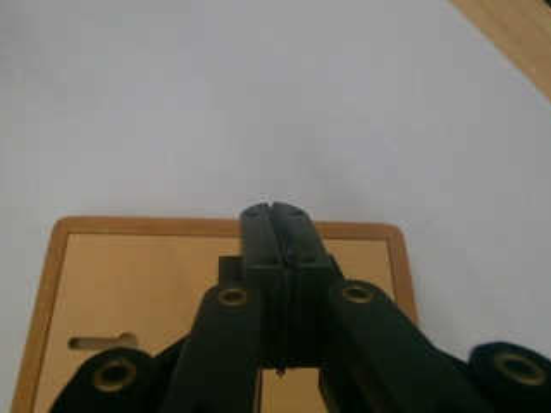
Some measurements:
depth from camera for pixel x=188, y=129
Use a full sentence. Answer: The distance from the camera to pixel x=188, y=129 is 8.9 inches.
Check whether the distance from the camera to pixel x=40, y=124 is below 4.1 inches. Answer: Nope.
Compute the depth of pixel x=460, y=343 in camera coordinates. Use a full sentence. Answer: The camera sees pixel x=460, y=343 at a depth of 7.6 inches.
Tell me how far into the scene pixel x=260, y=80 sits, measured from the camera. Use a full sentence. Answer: Seen from the camera, pixel x=260, y=80 lies at a depth of 9.7 inches.
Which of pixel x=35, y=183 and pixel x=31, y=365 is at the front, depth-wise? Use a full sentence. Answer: When pixel x=35, y=183 and pixel x=31, y=365 are compared by distance to the camera, the closer is pixel x=31, y=365.
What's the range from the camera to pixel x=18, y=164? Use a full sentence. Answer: The camera sees pixel x=18, y=164 at a depth of 8.0 inches.
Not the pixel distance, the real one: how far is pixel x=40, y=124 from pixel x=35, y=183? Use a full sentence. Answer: A string stretched from pixel x=40, y=124 to pixel x=35, y=183 would measure 1.6 inches.
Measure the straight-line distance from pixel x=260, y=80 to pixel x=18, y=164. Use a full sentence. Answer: In the real scene, pixel x=260, y=80 and pixel x=18, y=164 are separated by 6.2 inches, point to point.
